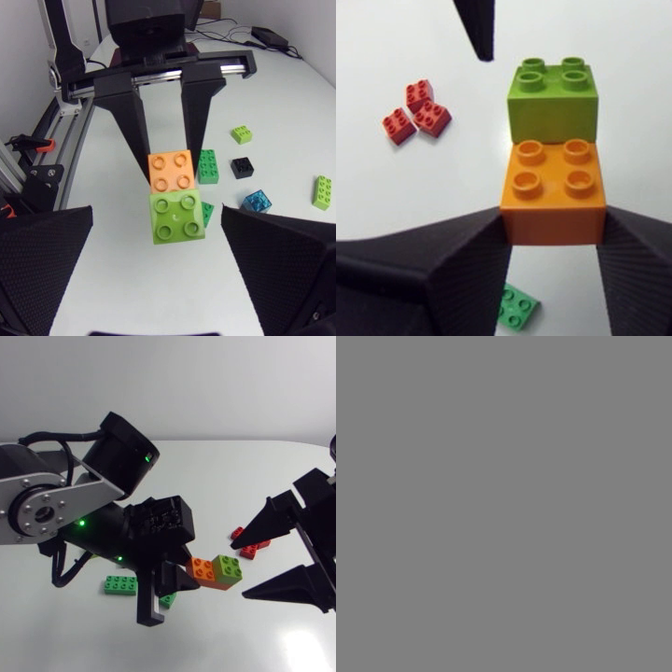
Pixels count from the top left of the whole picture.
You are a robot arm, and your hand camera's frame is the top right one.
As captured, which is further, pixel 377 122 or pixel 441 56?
pixel 441 56

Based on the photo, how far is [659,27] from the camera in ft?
1.12

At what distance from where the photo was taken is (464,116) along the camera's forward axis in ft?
1.13

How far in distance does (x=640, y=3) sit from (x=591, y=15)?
0.281 feet

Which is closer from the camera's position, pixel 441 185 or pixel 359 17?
pixel 441 185

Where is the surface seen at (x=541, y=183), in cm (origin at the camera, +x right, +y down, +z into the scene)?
(1.1, 0.5, 9.2)

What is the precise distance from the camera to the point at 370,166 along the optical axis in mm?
347

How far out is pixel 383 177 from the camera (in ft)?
1.10

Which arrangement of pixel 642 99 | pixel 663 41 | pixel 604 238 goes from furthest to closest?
pixel 663 41, pixel 642 99, pixel 604 238

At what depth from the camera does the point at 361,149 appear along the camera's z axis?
0.36 metres

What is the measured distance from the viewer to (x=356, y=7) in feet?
1.86

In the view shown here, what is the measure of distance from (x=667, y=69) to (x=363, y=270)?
1.211 ft

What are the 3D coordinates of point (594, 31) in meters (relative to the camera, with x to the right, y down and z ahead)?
(0.118, -0.183, 0.362)

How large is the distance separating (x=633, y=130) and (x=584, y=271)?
0.15 metres

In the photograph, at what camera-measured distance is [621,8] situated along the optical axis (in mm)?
374

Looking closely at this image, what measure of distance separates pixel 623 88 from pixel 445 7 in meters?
0.34

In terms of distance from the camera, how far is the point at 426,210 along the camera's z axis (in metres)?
0.30
